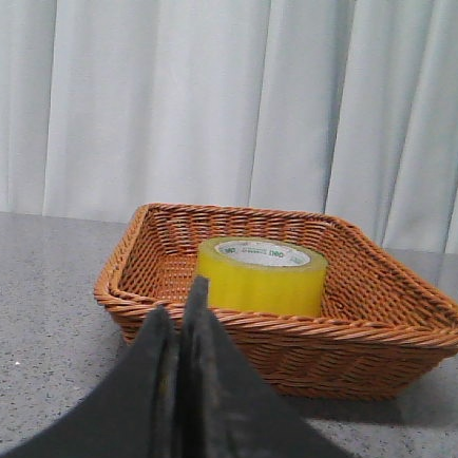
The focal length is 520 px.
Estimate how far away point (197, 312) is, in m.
0.113
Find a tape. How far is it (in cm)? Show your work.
Location: (260, 274)
Opposite edges: (196, 269), (323, 281)
Size in pixels = √((323 - 196)² + (281 - 269)²) = 128 px
Real size ≈ 10.5 cm
Depth = focal length · real size / size in pixels = 520 · 10.5 / 128 = 42.7 cm
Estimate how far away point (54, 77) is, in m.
0.755
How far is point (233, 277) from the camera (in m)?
0.405
